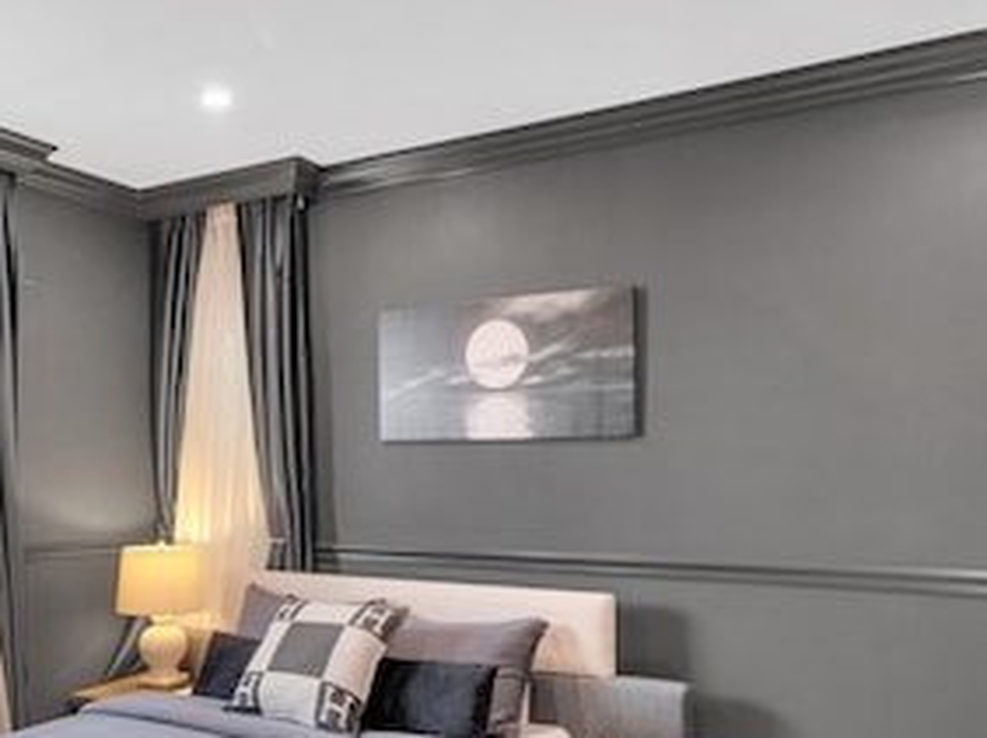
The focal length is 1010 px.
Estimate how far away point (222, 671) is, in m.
3.82
